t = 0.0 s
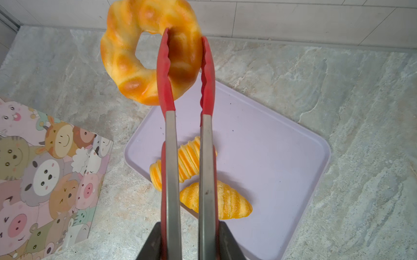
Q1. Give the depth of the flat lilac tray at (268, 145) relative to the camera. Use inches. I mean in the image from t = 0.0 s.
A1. 14.6

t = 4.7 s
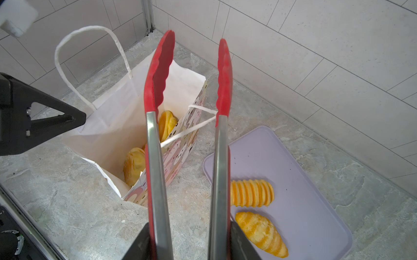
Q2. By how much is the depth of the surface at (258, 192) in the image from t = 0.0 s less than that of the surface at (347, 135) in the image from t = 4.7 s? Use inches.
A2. 9.6

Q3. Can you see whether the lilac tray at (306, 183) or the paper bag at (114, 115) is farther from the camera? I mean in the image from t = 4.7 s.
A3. lilac tray

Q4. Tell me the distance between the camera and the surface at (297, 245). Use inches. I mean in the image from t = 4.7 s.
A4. 17.4

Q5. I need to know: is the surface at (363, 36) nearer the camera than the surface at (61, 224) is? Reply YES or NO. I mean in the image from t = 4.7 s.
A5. NO

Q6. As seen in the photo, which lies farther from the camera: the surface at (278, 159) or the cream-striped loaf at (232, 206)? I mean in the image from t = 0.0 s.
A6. surface at (278, 159)

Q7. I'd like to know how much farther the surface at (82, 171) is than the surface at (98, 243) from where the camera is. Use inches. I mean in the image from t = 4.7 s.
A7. 2.4

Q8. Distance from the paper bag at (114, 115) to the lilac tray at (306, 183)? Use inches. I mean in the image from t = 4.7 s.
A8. 21.7

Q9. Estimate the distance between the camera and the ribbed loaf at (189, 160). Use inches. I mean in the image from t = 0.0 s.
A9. 12.6

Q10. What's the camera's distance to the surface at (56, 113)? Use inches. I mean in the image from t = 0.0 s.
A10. 15.8

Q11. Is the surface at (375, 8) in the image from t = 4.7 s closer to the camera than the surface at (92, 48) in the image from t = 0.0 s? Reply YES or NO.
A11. YES

